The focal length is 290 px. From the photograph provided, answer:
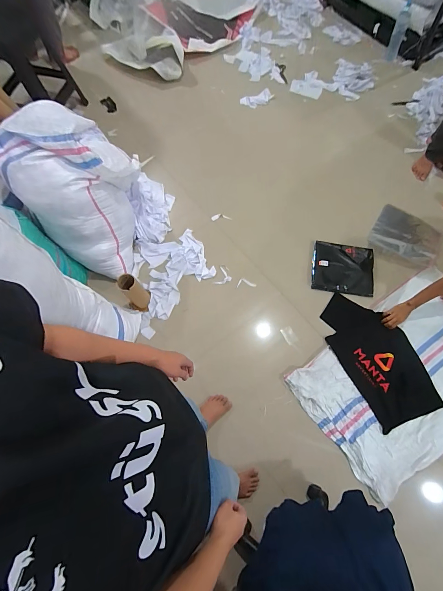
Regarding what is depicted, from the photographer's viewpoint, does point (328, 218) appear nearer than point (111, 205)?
No

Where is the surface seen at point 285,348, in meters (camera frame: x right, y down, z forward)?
(0.329, 0.273, 1.418)

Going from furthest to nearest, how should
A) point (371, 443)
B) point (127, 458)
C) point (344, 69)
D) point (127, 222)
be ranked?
point (344, 69)
point (127, 222)
point (371, 443)
point (127, 458)

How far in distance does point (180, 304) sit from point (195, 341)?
0.721 ft

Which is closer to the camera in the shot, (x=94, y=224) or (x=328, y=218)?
(x=94, y=224)

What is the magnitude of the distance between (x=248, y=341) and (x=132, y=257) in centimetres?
78.2

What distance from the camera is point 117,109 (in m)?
2.346

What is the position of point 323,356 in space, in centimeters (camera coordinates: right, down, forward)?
(50.8, 30.3, 136.1)

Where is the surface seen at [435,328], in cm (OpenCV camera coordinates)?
(112.3, 17.8, 137.8)

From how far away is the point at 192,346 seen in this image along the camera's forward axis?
147.0cm

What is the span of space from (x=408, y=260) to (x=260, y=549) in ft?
4.983

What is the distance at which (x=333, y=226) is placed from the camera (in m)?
1.637

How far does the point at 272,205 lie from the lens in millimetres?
1748

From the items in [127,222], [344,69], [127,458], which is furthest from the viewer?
[344,69]

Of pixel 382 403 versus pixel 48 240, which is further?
pixel 48 240

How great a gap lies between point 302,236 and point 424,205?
2.539ft

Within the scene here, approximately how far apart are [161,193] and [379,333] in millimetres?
1469

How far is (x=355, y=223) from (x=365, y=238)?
0.364ft

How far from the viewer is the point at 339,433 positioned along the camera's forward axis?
1205 millimetres

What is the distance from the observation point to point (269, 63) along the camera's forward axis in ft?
7.506

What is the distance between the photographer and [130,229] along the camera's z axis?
1614 mm

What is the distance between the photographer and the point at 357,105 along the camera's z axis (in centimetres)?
203.2

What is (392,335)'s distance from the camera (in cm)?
133.1
